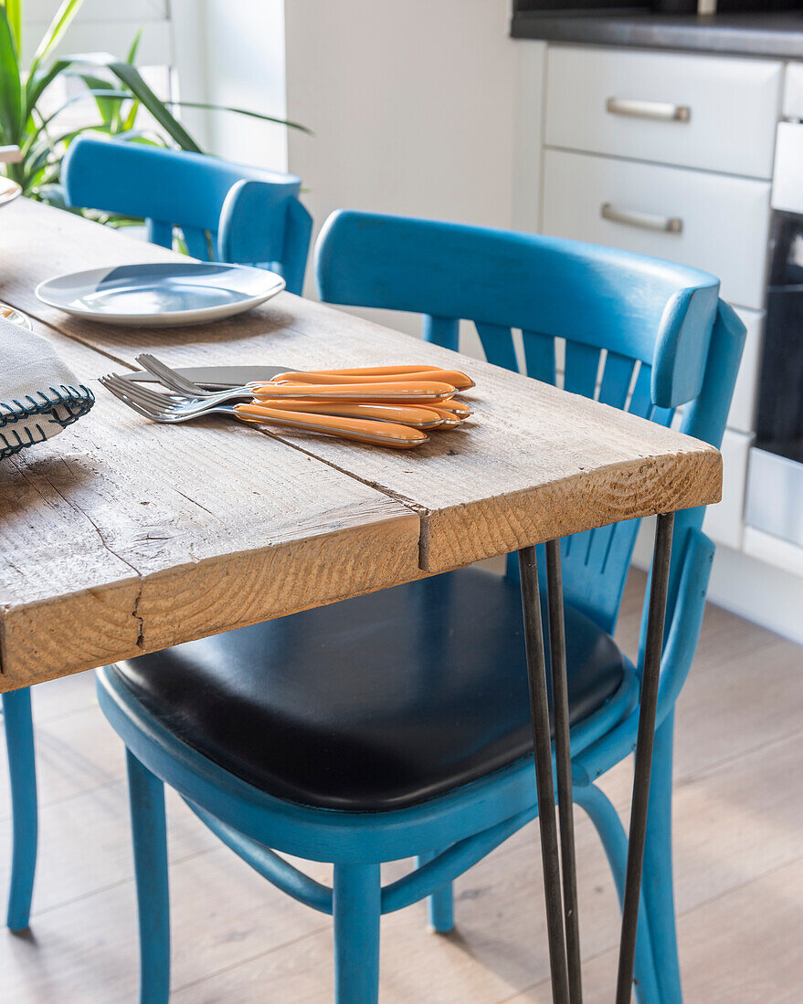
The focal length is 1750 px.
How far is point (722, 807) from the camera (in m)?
1.974
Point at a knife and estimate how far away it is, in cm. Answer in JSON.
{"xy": [335, 377], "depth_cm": 117.5}
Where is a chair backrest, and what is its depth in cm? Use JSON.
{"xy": [560, 331], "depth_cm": 145.8}
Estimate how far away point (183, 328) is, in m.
1.377
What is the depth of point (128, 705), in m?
1.391
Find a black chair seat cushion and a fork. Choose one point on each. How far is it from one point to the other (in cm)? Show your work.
Black chair seat cushion: at (371, 693), depth ~ 136.0 cm
Fork: at (288, 404), depth ~ 115.0 cm
Gap in the image plane ~ 21.9 cm
Depth gap = 136.0 - 115.0 = 21.0 cm
Distance = sqrt(gap in the image plane**2 + depth gap**2) = sqrt(21.9**2 + 21.0**2) = 30.3 cm
